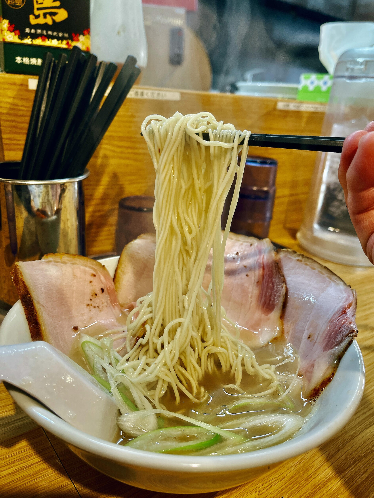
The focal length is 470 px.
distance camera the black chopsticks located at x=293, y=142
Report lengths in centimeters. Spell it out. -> Thirty centimetres.
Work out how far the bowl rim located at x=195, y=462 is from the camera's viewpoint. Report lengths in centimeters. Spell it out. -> Twenty-three centimetres.
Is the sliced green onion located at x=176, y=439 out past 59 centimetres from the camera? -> No.
